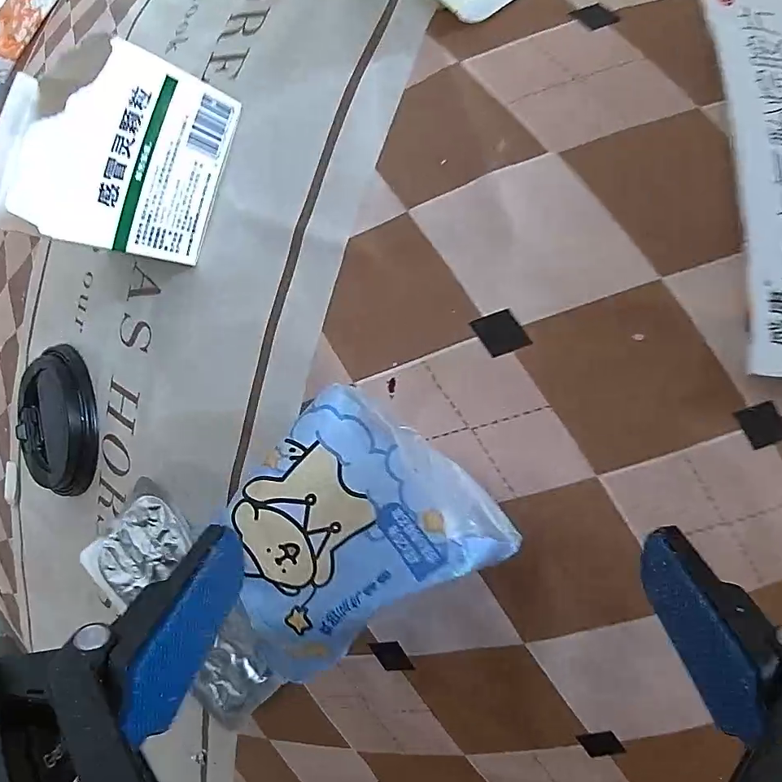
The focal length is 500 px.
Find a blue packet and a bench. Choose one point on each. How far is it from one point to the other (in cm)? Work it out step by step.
Blue packet: at (356, 530), depth ≈ 12.4 cm
Bench: at (608, 243), depth ≈ 13.9 cm
Offset in the image plane ≈ 10.6 cm
Depth offset = 13.9 − 12.4 = 1.5 cm
Distance = √(offset in the image plane² + depth offset²) = √(10.6² + 1.5²) = 10.7 cm
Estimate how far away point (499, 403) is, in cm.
15.2
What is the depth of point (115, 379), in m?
0.220
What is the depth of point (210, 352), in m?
0.193
